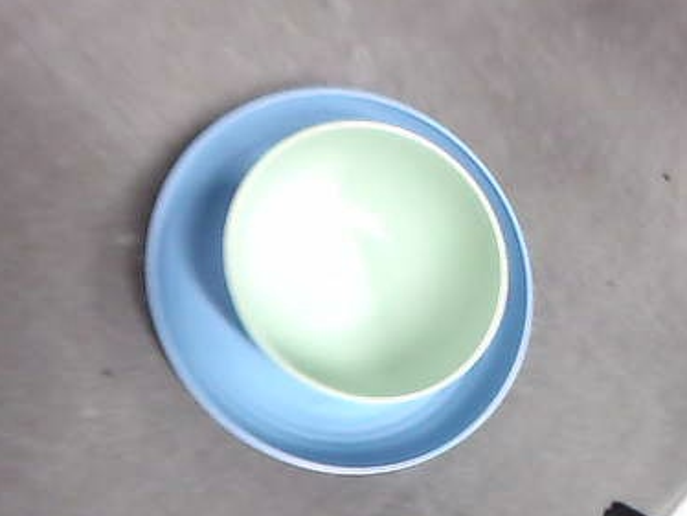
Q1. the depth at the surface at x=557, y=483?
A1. 44.5 cm.

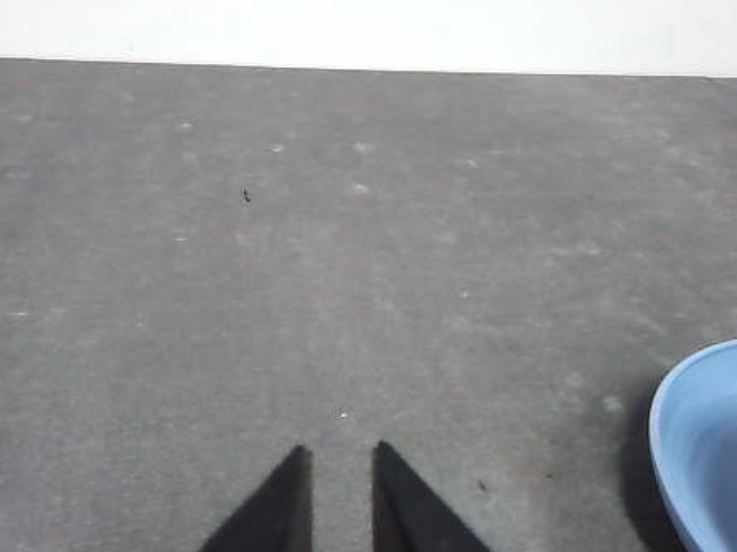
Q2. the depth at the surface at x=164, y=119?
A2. 57.6 cm.

